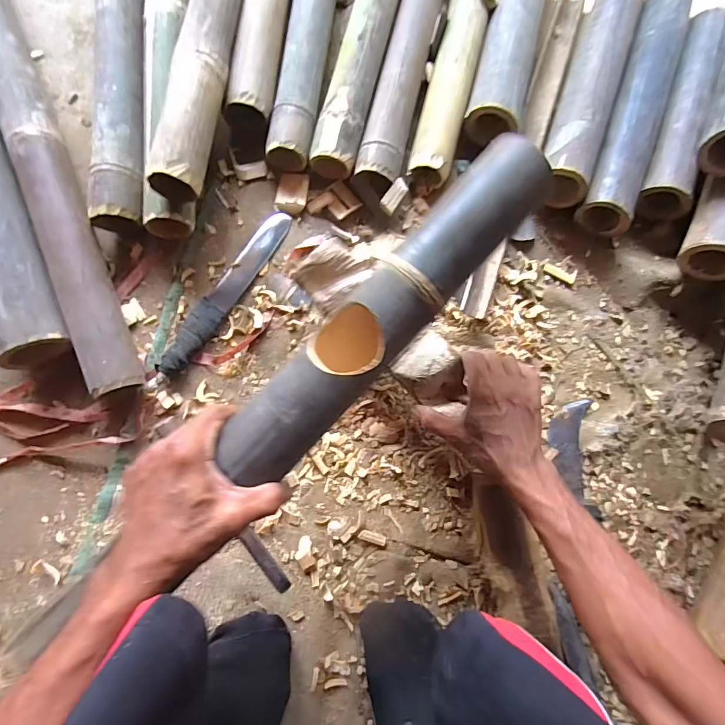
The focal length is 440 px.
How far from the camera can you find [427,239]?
14.57 inches

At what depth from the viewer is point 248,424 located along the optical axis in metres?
0.364

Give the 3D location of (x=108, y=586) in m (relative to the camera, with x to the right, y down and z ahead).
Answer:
(-0.173, 0.153, 0.299)

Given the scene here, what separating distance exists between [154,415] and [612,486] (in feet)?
1.931

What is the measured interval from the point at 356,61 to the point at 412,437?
49.0 centimetres

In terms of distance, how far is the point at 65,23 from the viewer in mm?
579

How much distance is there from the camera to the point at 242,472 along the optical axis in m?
0.356

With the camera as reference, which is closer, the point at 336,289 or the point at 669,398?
the point at 336,289

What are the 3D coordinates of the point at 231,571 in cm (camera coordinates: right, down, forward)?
(-15.3, 24.4, 51.2)

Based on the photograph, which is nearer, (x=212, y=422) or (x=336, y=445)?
(x=212, y=422)

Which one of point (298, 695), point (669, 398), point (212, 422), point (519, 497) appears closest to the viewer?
point (212, 422)

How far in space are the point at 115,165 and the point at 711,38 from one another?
852mm

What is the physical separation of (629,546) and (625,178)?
0.479 metres

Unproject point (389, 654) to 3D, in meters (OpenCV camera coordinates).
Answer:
(0.032, 0.339, 0.509)

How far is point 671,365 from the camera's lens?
615mm

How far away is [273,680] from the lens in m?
0.474

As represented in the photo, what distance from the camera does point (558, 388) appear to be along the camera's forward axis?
0.594m

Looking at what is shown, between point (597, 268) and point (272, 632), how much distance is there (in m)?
0.629

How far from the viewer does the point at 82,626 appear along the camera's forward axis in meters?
0.284

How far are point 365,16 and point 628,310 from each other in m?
0.538

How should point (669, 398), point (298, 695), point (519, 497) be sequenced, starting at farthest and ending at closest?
point (669, 398) > point (298, 695) > point (519, 497)

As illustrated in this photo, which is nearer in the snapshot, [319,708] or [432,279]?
[432,279]

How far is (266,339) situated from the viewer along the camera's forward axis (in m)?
0.558
